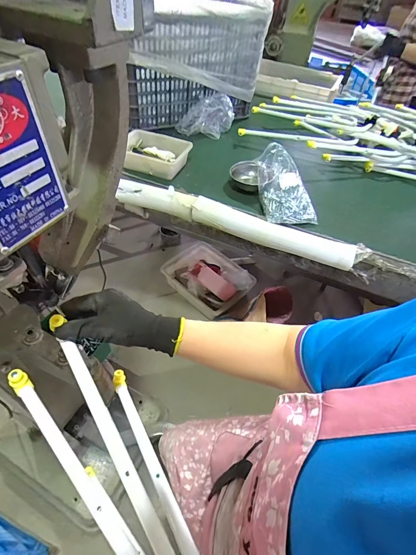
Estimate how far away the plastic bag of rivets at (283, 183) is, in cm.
95.4
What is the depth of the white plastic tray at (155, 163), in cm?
109.4
